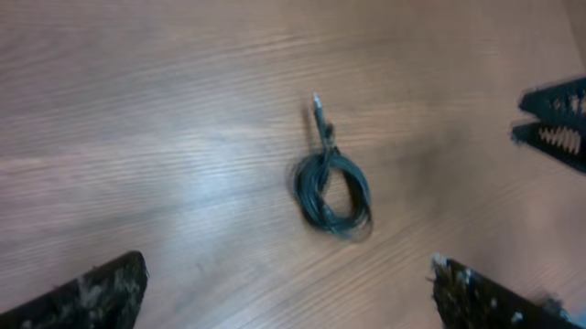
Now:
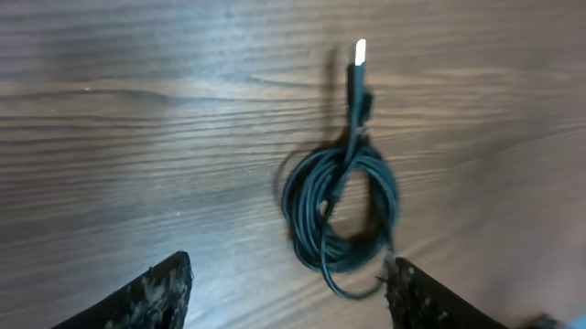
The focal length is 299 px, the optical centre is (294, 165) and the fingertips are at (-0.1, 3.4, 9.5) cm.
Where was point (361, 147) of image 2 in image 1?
[332, 154]
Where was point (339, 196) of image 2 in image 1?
[327, 186]
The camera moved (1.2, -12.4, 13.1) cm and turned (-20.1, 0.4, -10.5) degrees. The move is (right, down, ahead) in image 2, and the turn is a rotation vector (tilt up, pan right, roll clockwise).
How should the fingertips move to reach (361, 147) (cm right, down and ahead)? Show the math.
Match in image 1: (332, 154)
Lens distortion: small
Corrected for the turn = (332, 154) rotated by (20.1, -0.4, 10.5) degrees = (344, 51)
Shift in y = 51 − 147 = -96 px
Pixels from centre = 51 − 165 = -114 px
Depth = (focal length × move down − pixels from centre × move ahead) / shift = (299 × (-12.4) − (-114) × 13.1) / (-96) = (-3707.6 − (-1493.4)) / (-96) = -2214.2 / (-96) = 23.1 cm
Right of the camera = (x − centre x) × depth / focal length = (361 − 294) × 23.1 / 299 = 5.2 cm
Down from the camera = (y − centre y) × depth / focal length = (147 − 165) × 23.1 / 299 = -1.4 cm
Offset = (right, down, depth) − fingertips = (5.2, -1.4, 23.1) − (-0.1, 3.4, 9.5) = (5.3, -4.8, 13.6) cm
Is that point where the fingertips would close? no
